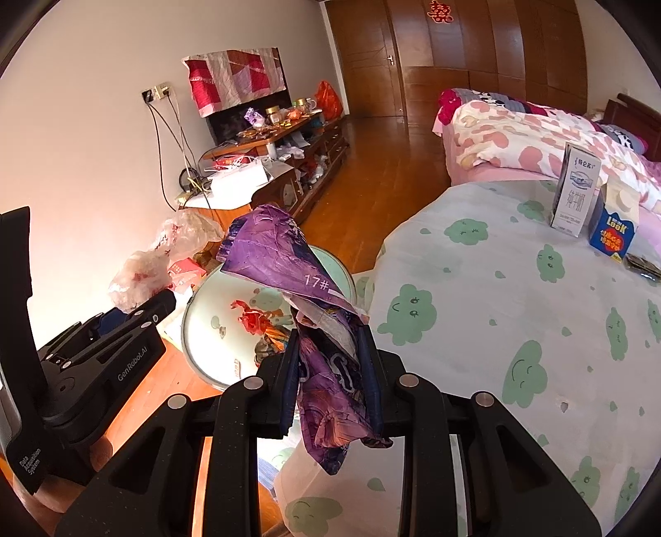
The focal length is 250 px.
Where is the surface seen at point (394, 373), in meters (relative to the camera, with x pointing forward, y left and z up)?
(0.083, -0.024, -0.036)

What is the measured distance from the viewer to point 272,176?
1.014m

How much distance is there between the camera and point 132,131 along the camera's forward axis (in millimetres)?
789

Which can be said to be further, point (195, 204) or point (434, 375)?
point (195, 204)

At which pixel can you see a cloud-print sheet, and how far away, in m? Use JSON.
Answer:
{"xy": [516, 309], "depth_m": 0.198}

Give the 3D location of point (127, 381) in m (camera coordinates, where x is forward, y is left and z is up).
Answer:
(0.081, 0.090, -0.050)

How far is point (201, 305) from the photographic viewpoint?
0.319 metres

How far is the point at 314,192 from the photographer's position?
1521mm

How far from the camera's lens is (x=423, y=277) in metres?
0.245

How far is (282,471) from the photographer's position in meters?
0.211

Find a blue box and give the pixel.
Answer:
(614,231)

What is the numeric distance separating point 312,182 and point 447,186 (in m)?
0.922

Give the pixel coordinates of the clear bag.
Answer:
[165,251]

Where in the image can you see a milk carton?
[576, 189]

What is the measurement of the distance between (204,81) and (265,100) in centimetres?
57.6

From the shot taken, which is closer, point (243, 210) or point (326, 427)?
point (326, 427)

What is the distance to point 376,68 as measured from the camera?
2.740 metres

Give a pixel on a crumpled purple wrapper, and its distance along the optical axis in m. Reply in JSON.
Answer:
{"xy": [284, 256], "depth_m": 0.120}

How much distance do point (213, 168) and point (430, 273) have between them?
1.350 m

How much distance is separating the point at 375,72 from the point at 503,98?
2317 mm

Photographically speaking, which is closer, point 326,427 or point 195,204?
point 326,427

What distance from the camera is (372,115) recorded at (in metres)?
3.310
